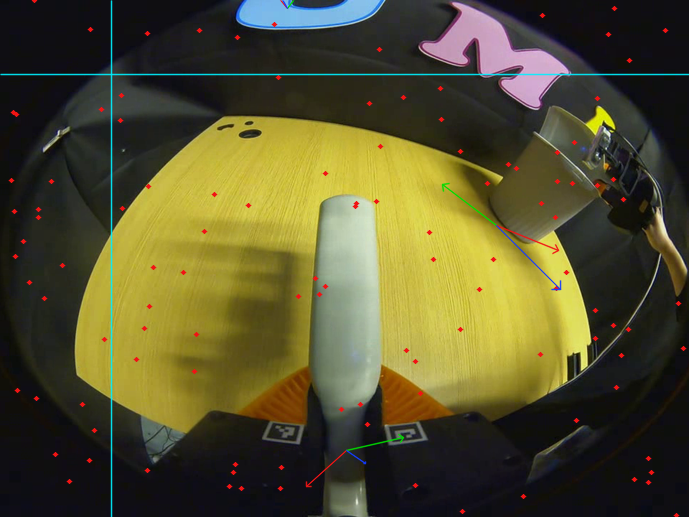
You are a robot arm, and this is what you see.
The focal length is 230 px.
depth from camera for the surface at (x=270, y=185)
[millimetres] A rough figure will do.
346mm
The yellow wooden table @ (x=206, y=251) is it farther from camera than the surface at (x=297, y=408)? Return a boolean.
true
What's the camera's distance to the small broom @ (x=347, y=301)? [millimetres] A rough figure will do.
114mm
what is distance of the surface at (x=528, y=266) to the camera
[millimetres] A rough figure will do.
387mm
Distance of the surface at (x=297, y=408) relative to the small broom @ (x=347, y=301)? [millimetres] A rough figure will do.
65mm
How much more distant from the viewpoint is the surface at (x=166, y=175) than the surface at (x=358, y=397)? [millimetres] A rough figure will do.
223mm
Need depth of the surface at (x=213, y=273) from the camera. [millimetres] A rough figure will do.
247mm
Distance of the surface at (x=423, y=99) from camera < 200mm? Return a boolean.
false
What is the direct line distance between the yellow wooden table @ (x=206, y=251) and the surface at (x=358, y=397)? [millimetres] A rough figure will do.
265mm
